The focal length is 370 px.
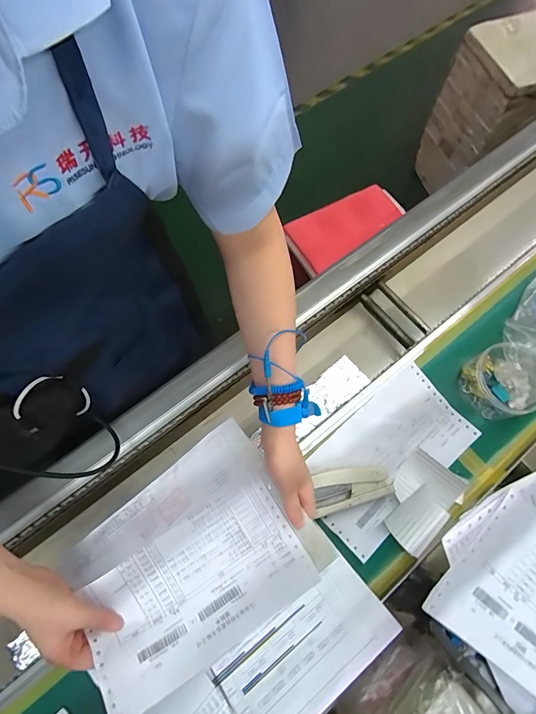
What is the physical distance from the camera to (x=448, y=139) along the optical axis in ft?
4.836

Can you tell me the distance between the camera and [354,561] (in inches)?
17.19

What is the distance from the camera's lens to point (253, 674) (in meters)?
0.391

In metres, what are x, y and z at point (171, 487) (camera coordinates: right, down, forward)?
(-0.122, 0.166, 0.463)

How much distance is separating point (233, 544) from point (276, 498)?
0.072 m

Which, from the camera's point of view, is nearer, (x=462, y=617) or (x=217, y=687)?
(x=462, y=617)

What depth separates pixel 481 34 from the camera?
1.243 metres

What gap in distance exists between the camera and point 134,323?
0.433 metres

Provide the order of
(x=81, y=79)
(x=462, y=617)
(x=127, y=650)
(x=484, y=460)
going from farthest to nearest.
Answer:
(x=484, y=460) > (x=127, y=650) > (x=462, y=617) > (x=81, y=79)

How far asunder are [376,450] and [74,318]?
392mm

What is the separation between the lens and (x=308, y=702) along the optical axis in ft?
1.185

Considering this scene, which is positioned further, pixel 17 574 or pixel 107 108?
pixel 17 574

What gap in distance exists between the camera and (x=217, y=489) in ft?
1.450

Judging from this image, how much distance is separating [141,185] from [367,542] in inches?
17.58

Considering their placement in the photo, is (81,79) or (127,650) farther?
(127,650)

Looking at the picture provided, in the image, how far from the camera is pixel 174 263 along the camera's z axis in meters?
0.470

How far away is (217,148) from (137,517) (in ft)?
1.344

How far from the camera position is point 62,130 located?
8.00 inches

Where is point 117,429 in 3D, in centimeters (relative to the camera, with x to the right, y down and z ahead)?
(-19.6, 9.6, 48.5)

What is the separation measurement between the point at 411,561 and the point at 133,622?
32.2cm

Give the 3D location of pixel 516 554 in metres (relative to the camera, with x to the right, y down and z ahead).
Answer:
(0.238, 0.191, 0.340)

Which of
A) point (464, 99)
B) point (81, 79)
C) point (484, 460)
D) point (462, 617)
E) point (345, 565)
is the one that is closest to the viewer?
point (81, 79)

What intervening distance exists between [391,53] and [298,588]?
238.6cm
